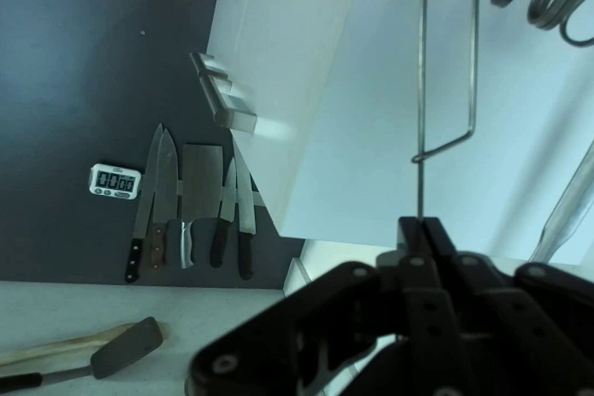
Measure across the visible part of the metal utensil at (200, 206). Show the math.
Physical size ≈ 7.5 cm
Edges: (182, 206), (218, 207)
Size in pixels = √((218 - 182)² + (207 - 206)²) = 36 px
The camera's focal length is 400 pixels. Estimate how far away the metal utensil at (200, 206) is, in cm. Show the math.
Distance from the camera = focal length × physical size / size in pixels = 400 × 7.5 / 36 = 83.3 cm
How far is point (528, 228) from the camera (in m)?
0.352
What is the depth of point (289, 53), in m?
0.302
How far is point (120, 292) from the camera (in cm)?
86.0
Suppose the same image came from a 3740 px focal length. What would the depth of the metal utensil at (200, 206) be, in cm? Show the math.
Distance from the camera = focal length × physical size / size in pixels = 3740 × 7.5 / 36 = 779.2 cm
